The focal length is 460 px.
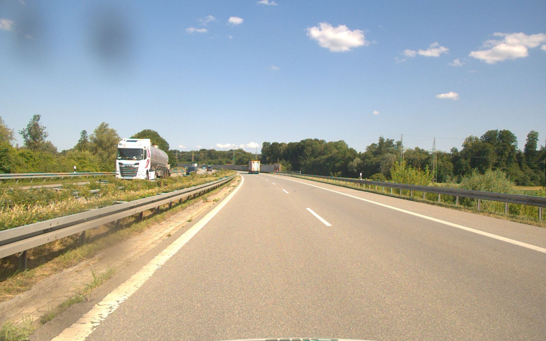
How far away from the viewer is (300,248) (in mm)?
8817

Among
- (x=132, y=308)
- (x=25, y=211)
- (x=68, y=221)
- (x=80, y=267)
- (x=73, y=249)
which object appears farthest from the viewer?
(x=73, y=249)

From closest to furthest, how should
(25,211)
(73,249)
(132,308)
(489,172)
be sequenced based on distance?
(132,308) < (25,211) < (73,249) < (489,172)

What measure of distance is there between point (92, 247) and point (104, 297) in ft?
9.41

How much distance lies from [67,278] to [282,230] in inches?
233

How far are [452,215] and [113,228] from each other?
10.9 meters

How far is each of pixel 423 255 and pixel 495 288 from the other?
2241mm

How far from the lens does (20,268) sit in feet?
20.2

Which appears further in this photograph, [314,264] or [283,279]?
[314,264]

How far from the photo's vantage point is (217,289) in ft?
19.0

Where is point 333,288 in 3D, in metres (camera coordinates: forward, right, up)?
(5.90, 0.71, -1.48)

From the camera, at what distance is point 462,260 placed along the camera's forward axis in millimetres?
7846

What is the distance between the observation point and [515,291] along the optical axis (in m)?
5.81

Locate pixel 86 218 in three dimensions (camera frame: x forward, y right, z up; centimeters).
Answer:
(767, -319, -81)

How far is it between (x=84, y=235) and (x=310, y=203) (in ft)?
44.7

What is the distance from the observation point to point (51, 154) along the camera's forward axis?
44.9 metres

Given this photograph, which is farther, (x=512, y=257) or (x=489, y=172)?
(x=489, y=172)

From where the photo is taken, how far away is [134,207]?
10.2 metres

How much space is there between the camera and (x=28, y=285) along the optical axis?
18.9 ft

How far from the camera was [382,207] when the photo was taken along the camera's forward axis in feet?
62.0

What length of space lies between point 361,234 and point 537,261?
4.03 meters

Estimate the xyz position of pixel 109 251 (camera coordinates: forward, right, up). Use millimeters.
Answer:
(8527, -3121, -1492)
